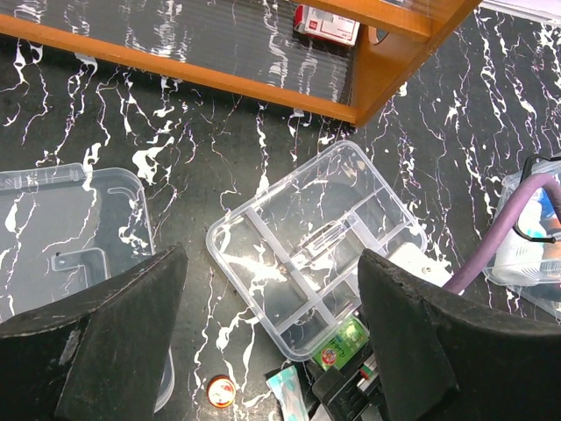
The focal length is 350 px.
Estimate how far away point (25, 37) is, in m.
0.34
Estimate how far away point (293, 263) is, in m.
0.36
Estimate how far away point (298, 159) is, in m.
0.40
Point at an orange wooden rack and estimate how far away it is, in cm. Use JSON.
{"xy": [377, 53], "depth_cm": 38.2}
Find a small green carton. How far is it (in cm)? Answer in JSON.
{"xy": [340, 342], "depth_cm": 33.4}
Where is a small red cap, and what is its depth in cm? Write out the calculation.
Location: (220, 392)
Opposite edges: (206, 391), (235, 391)
Apparent span = 235 - 206 = 29 px
Real span ≈ 2.6 cm
Depth = focal length · real span / apparent span = 350 · 2.6 / 29 = 31.4 cm
